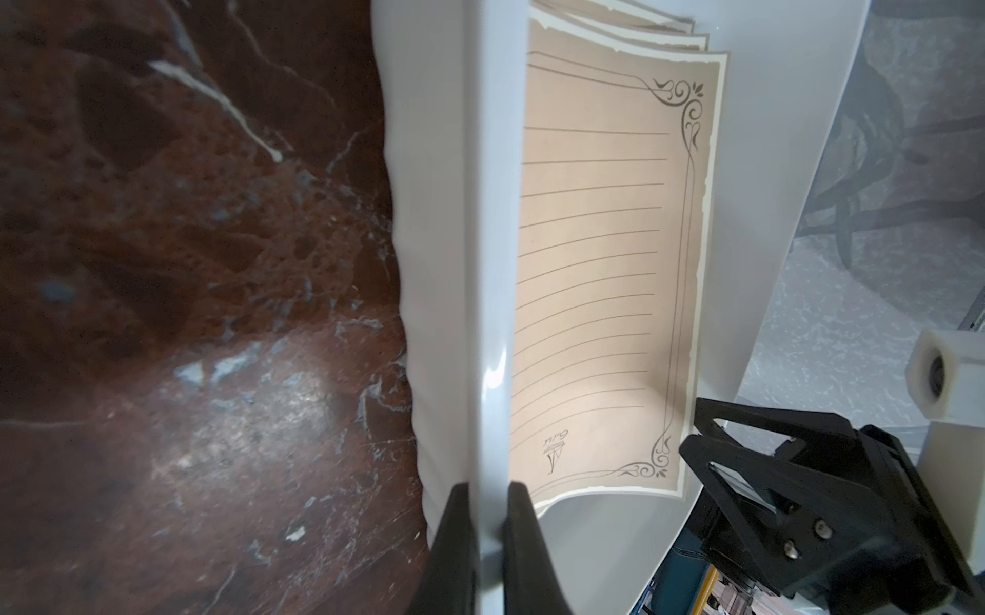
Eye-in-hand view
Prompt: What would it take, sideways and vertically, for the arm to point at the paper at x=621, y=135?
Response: Correction is 6.0 cm right and 8.2 cm up.

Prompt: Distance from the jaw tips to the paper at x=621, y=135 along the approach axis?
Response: Around 11.3 cm to go.

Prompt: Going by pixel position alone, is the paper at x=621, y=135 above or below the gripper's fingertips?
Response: The paper at x=621, y=135 appears above the gripper's fingertips in the image.

